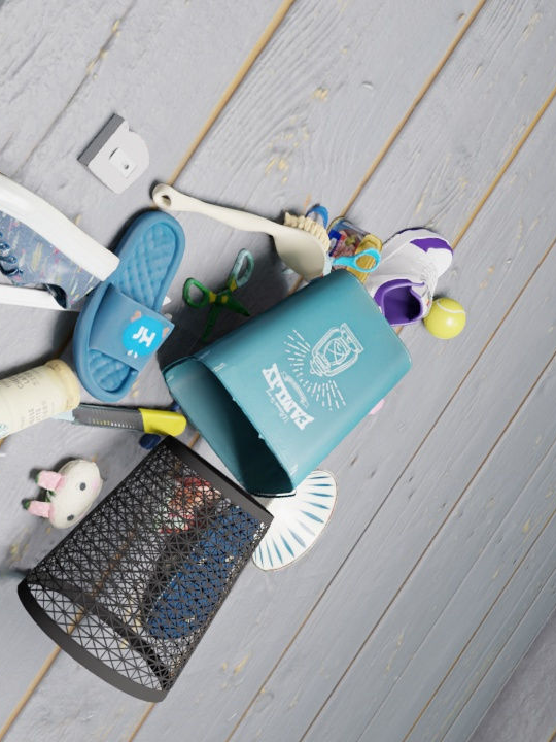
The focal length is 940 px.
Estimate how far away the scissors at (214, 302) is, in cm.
114.6
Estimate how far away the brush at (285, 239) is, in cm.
109.0
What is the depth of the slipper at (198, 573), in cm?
132.6
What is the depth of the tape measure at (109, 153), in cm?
93.7
